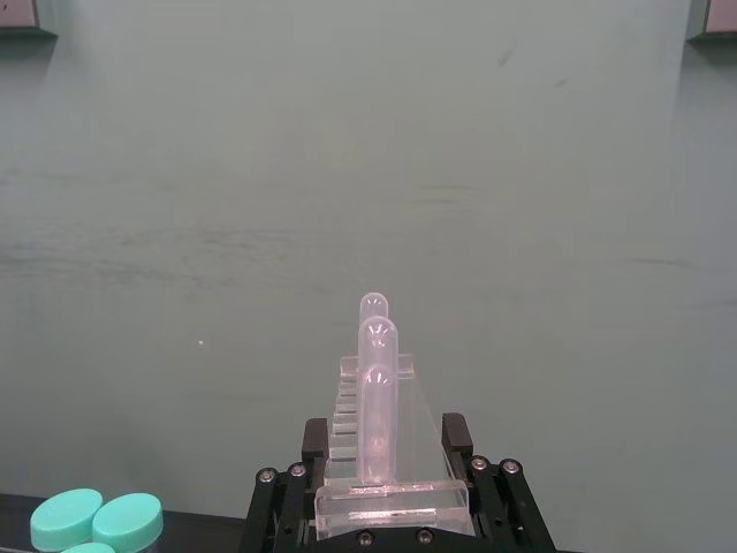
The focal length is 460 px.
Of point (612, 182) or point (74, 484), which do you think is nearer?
point (612, 182)

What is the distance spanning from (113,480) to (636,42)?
3.274ft

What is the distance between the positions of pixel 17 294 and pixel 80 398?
189 millimetres

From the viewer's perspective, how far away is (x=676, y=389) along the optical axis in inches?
23.99

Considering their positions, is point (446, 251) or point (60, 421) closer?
point (446, 251)

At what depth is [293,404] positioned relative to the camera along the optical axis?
69.0 centimetres

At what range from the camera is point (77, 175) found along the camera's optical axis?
25.42 inches

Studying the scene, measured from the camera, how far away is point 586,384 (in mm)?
622

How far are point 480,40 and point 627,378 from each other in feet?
1.582

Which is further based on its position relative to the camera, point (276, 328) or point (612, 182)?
point (276, 328)

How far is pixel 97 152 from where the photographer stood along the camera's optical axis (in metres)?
0.634

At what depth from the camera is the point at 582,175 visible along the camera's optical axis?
0.567 metres

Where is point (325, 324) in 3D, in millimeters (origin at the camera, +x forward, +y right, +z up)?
(651, -59, -67)

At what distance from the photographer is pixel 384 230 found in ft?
1.990

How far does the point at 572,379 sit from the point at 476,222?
10.14 inches

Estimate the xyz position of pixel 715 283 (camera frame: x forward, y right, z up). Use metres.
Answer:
(0.576, 0.448, -0.008)

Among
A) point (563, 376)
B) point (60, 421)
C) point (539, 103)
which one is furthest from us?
point (60, 421)

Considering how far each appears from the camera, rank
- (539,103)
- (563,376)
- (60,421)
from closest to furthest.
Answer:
(539,103) → (563,376) → (60,421)

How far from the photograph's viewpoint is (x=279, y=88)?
0.584m

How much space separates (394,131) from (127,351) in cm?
52.1

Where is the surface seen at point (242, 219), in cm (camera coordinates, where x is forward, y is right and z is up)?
(63.0, -17.2, 8.1)

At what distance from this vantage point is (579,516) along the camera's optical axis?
2.225ft

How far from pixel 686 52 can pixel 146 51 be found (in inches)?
26.51
